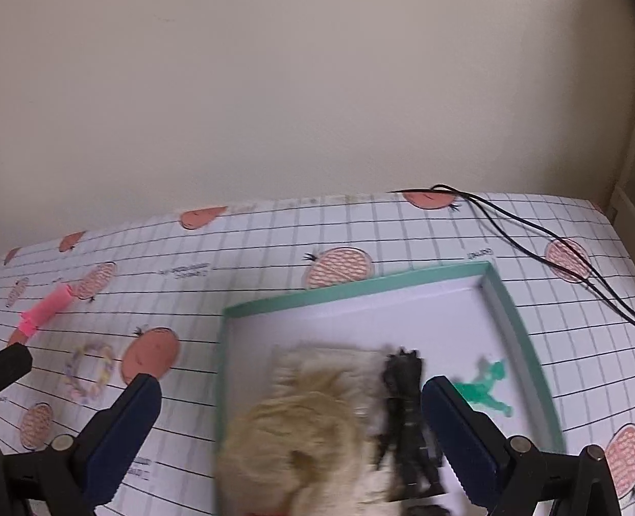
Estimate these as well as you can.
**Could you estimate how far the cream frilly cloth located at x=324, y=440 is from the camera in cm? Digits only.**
15.1

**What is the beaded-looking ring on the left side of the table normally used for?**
Wearing around the wrist or hair

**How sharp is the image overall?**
Somewhat soft and grainy

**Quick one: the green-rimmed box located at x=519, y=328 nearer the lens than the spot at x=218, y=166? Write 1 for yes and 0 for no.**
1

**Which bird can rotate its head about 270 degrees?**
An owl

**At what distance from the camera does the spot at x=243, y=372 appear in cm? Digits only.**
23.5

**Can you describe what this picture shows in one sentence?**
Dark gripper jaws reach over a table with a checked, fruit-patterned cover, where a green-rimmed tray holds cream fabric, a black bundle and a small green figure.

